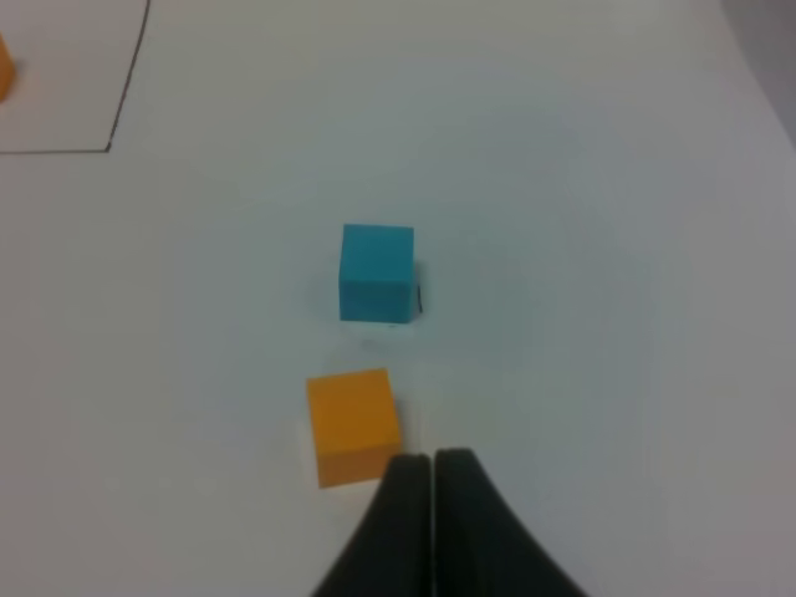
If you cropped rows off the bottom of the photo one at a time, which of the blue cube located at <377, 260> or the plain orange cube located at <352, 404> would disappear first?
The plain orange cube.
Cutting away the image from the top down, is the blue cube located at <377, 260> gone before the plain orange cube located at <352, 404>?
Yes.
